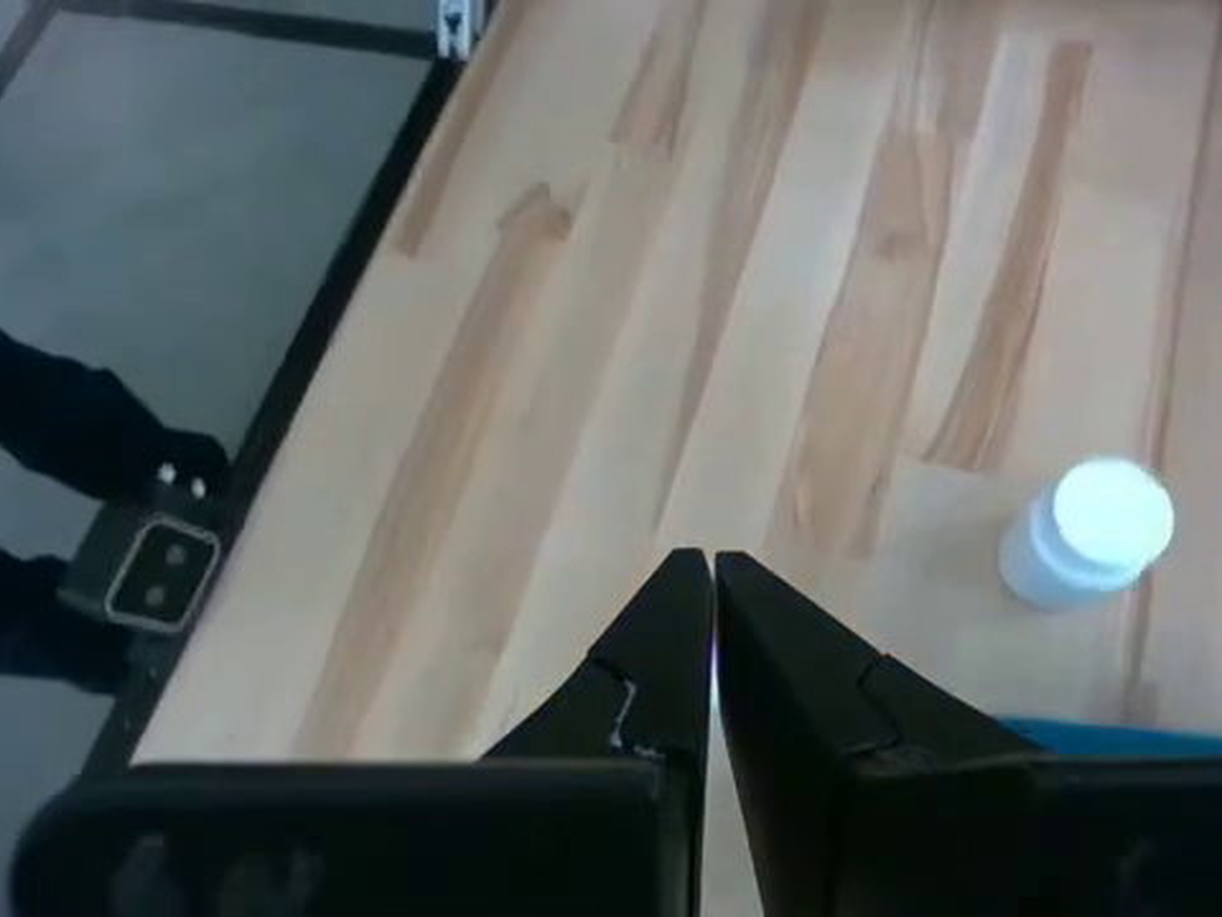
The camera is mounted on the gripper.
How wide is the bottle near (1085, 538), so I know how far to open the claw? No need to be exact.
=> About 40 mm across.
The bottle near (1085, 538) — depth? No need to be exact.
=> Roughly 259 mm.
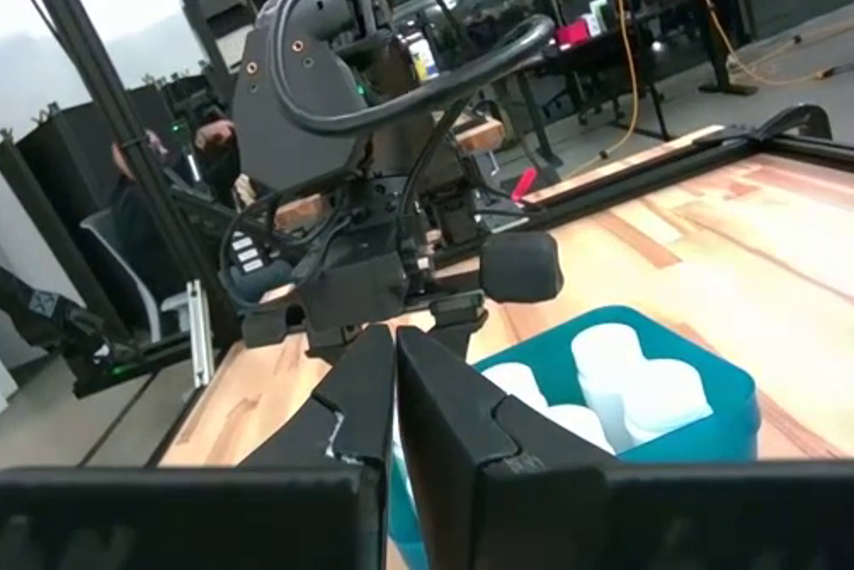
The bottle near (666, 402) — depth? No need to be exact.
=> Roughly 256 mm.
